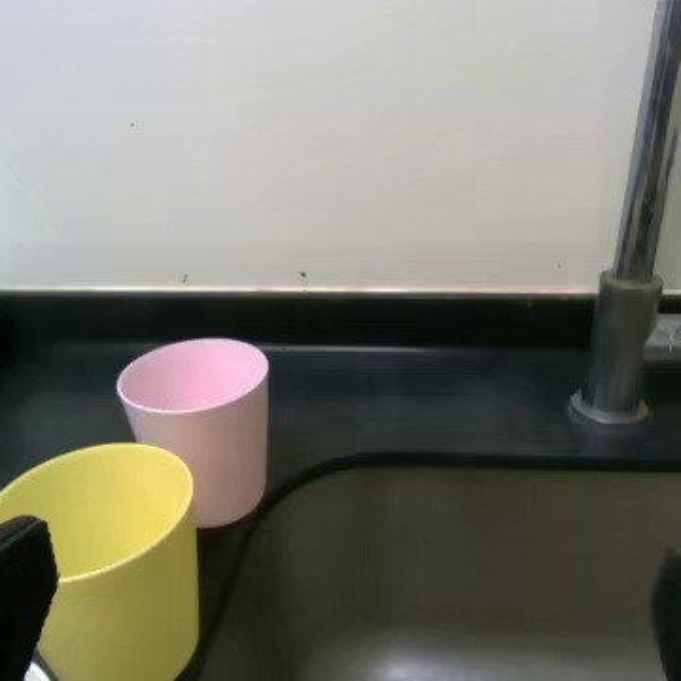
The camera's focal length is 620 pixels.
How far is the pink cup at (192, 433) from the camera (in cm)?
31.0
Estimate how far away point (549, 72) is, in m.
0.43
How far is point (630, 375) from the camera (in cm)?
39.6
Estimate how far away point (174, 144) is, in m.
0.47
